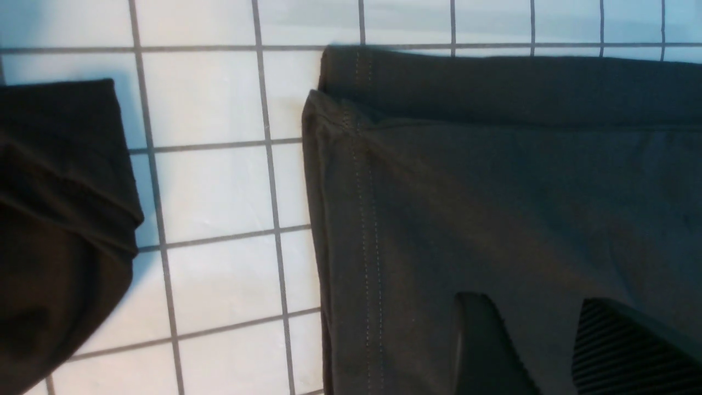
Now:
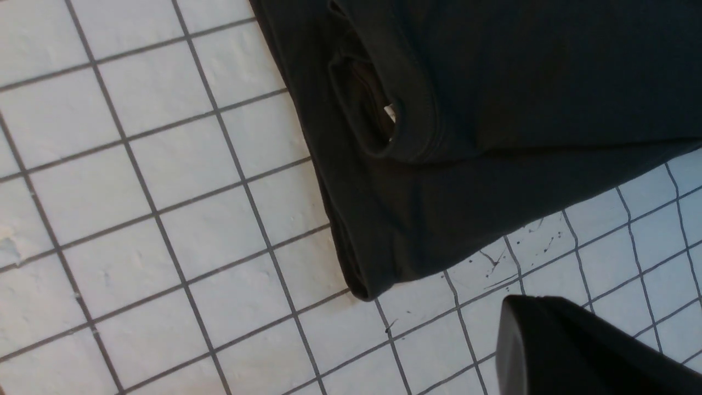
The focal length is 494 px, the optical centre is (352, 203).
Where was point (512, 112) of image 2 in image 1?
out of view
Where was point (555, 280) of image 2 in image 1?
out of view
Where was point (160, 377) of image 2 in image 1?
out of view
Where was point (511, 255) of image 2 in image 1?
out of view
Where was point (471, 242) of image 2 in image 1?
out of view
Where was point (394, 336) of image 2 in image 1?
out of view
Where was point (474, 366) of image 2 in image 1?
out of view
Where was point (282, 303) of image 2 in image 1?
out of view
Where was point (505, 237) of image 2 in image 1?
out of view
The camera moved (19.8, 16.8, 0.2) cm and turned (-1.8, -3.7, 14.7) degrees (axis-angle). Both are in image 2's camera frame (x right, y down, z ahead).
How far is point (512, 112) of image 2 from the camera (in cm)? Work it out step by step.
Same point in image 1: out of view, so can't triangulate
Depth ~ 26.8 cm
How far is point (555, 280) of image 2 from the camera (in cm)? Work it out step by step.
Same point in image 1: out of view, so can't triangulate
Depth ~ 33.4 cm
